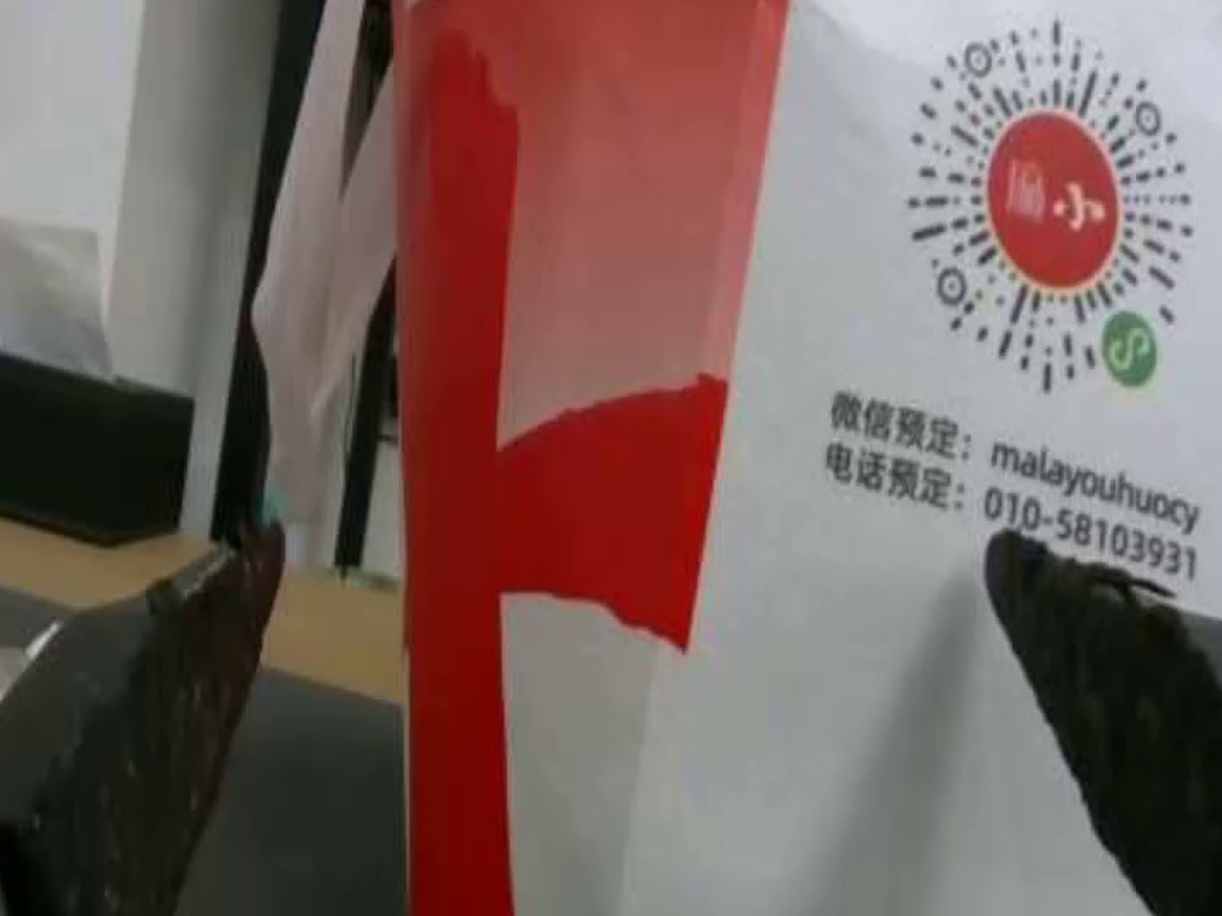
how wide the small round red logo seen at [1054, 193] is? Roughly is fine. About 2cm.
